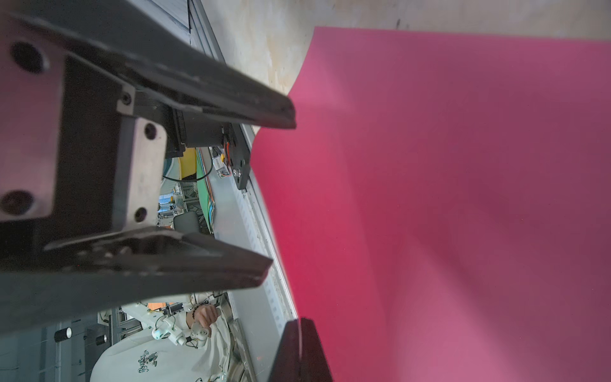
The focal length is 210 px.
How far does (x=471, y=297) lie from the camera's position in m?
0.088

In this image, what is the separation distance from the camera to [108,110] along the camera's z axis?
3.44 inches

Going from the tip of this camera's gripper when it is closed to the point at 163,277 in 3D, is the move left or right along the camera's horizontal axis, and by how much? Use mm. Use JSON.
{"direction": "left", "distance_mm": 43}

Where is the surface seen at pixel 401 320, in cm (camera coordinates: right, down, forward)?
(5.6, 6.1, 11.9)

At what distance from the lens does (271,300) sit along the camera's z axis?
296 millimetres

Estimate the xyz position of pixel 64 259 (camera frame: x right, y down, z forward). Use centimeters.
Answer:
(-6.9, 1.5, 6.2)

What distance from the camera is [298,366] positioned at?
6.7cm

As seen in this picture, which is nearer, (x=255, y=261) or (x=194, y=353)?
(x=255, y=261)

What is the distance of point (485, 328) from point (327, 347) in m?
0.143

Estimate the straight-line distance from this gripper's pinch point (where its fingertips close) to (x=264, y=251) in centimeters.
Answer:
19.9

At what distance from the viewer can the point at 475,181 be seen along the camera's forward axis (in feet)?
0.261

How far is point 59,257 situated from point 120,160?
46 mm

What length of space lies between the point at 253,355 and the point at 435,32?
1.838ft

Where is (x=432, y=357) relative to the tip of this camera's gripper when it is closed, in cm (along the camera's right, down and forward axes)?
(6.5, 2.2, 1.2)

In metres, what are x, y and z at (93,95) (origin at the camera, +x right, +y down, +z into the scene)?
(-0.077, -0.037, 0.079)

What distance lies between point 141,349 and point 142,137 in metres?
0.983

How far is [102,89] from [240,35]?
0.219 metres

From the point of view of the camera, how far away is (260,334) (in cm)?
37.8

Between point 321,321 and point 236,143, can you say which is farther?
point 236,143

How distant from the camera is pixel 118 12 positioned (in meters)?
0.054

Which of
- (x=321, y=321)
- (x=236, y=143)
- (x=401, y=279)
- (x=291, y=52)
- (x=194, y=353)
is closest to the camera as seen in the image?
(x=401, y=279)

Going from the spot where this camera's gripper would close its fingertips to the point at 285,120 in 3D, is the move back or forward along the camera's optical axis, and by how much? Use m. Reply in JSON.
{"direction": "back", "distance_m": 0.018}

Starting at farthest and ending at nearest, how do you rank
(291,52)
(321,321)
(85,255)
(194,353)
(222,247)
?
(194,353), (321,321), (291,52), (222,247), (85,255)

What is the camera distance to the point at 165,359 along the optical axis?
75.2cm

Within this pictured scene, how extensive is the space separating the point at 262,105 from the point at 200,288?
6.1 cm

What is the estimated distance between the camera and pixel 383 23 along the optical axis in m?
0.097

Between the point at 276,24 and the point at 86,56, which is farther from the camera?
the point at 276,24
